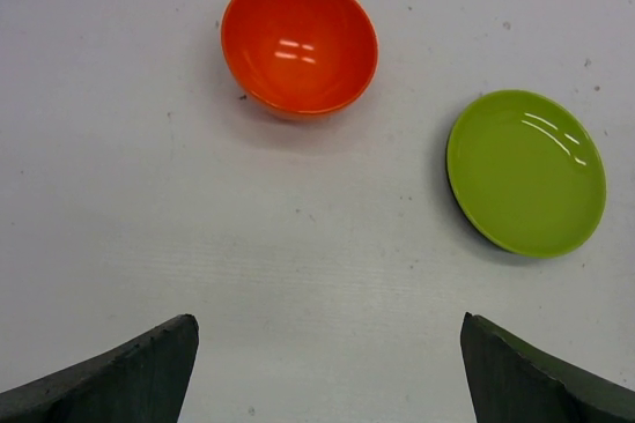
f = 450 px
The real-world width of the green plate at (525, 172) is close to 14.9 centimetres.
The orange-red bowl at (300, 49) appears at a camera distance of 35.3 centimetres.
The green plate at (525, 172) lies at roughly 39.5 centimetres from the camera.
